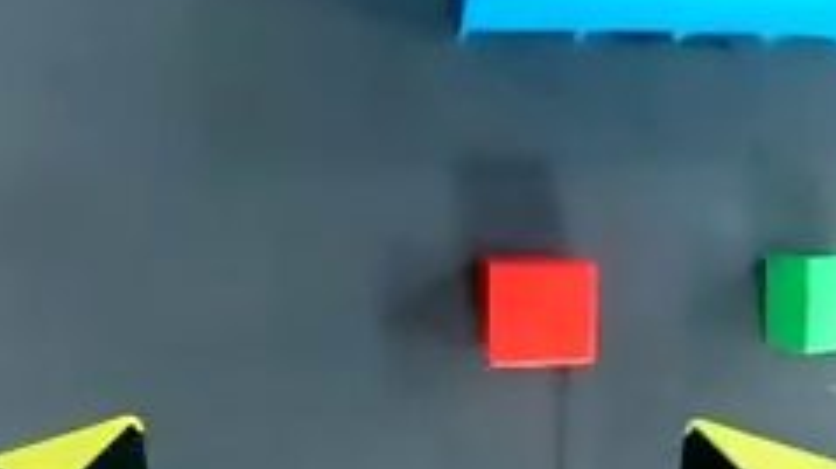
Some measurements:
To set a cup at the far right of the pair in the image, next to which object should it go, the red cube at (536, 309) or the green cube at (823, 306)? The green cube.
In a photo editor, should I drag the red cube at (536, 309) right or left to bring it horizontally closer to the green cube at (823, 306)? Right.
